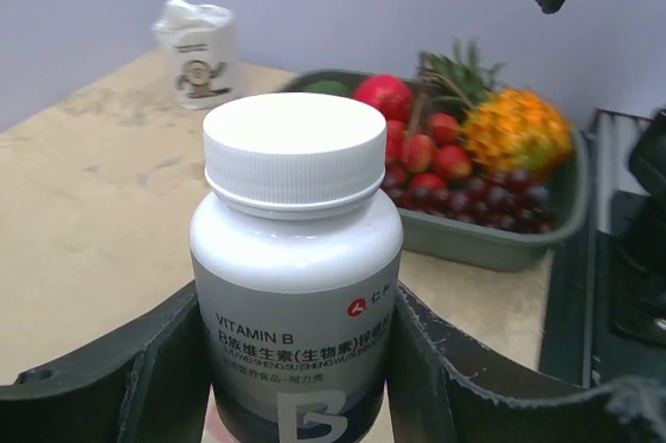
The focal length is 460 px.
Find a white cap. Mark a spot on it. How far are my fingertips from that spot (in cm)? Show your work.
Where the fingertips would meet: pixel (300, 291), depth ≈ 14.8 cm
White cap: pixel (283, 151), depth ≈ 8.2 cm
Ahead = object depth - fingertip depth = 8.2 - 14.8 = -6.6 cm
Right of the fingertips ≈ 0.1 cm
Down from the fingertips ≈ -3.6 cm
Straight-line distance = √(ahead² + right² + down²) = √((-6.6)² + 0.1² + (-3.6)²) = 7.5 cm
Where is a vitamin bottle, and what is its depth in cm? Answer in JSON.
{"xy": [296, 231], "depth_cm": 9.0}
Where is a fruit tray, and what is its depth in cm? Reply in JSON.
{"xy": [456, 241], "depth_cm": 41.0}
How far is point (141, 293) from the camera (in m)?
0.416
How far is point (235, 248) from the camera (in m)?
0.091
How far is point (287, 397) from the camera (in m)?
0.106
